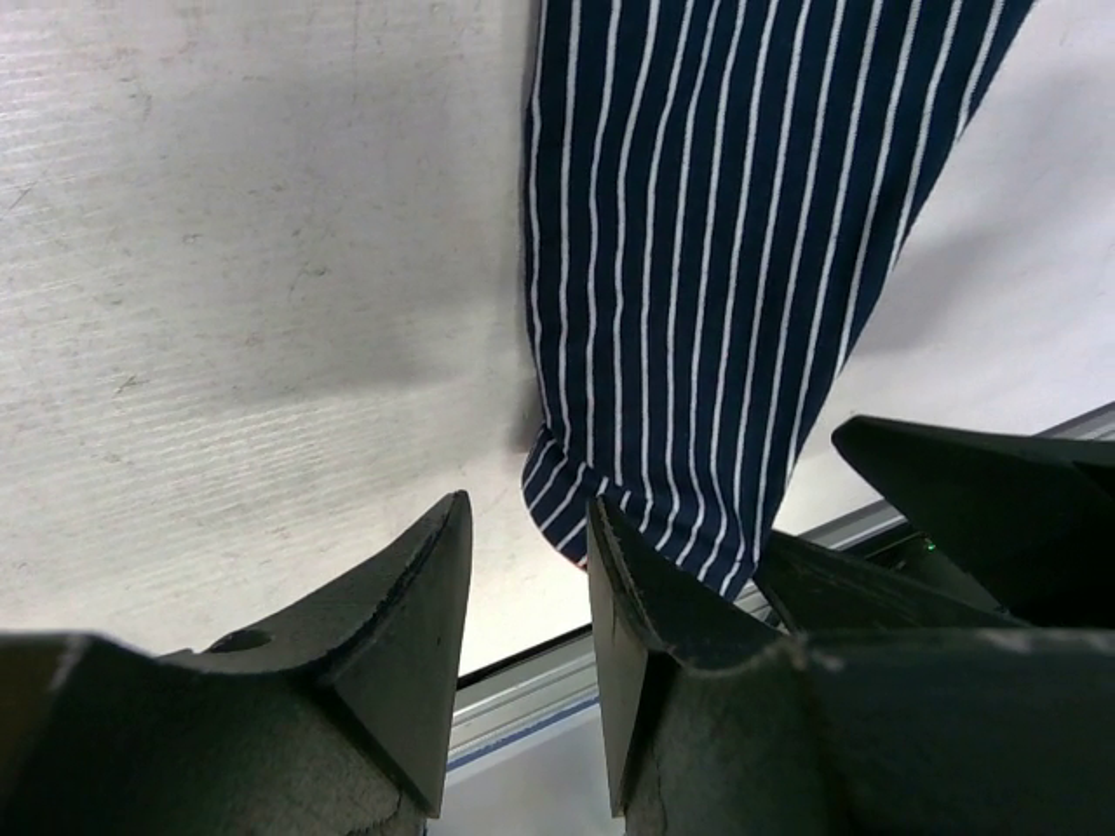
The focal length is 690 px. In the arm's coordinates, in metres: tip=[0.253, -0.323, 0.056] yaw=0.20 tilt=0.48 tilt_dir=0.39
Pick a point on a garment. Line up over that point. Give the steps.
Garment: pixel (737, 155)
Spot straight below the gripper: (463, 390)
Gap right in the picture ≈ 0.062 m
Gap up in the picture ≈ 0.056 m
Picture right, in the arm's axes = (cos(yaw), sin(yaw)) = (cos(0.20), sin(0.20)) = (0.980, 0.199)
Picture up, in the arm's axes = (-sin(yaw), cos(yaw)) = (-0.199, 0.980)
Move = gap right · picture right + gap up · picture up = 0.062 · (0.980, 0.199) + 0.056 · (-0.199, 0.980) = (0.050, 0.067) m
New position = tip + move = (0.253, -0.323) + (0.050, 0.067) = (0.303, -0.256) m
Length of the move = √(0.050² + 0.067²) = 0.084 m
Lined up before moving (within 0.02 m)? 0.084 ≥ 0.02, so no
